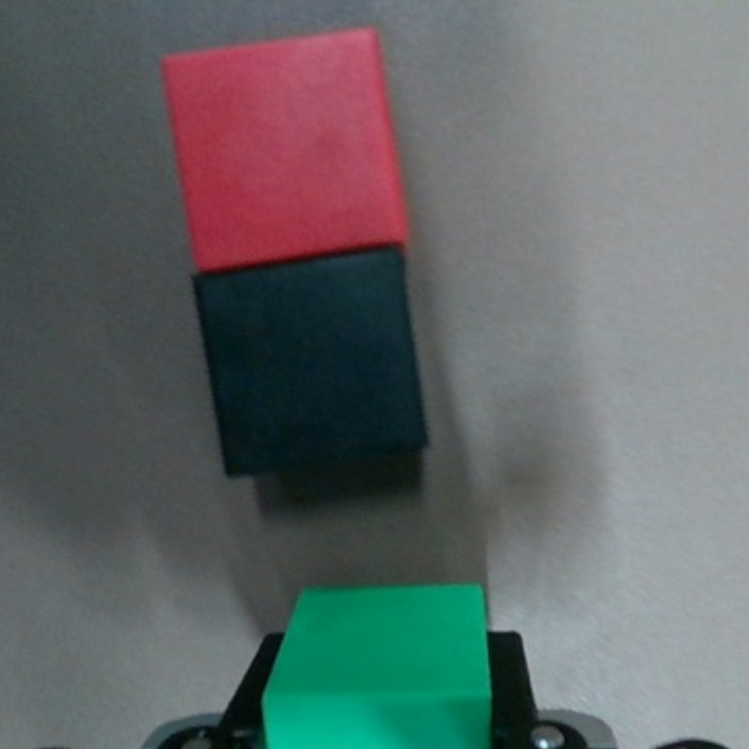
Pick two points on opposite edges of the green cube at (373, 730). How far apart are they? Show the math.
Physical span ≈ 3.3 cm
Edge pixels: (266, 733), (489, 728)
Span in pixels = √((489 − 266)² + (733 − 728)²) = 223 px
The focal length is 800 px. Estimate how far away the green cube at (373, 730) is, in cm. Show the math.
Depth = focal length × physical span / span in pixels = 800 × 3.3 / 223 = 11.8 cm
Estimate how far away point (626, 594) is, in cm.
17.4
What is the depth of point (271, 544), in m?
0.169
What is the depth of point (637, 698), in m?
0.177
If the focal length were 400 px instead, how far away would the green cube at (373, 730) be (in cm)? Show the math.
Depth = focal length × physical span / span in pixels = 400 × 3.3 / 223 = 5.9 cm
